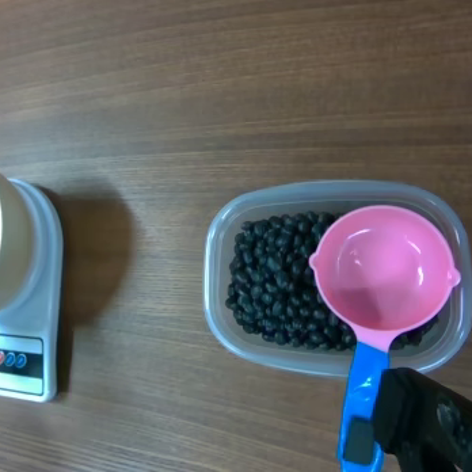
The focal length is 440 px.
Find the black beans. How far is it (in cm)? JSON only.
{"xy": [269, 289], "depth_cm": 30.3}
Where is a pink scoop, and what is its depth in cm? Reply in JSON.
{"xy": [384, 267], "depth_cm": 26.6}
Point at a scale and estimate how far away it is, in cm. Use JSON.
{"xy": [25, 357], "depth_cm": 42.4}
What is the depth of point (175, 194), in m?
0.408
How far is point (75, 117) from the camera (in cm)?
46.8
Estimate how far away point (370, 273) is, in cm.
27.3
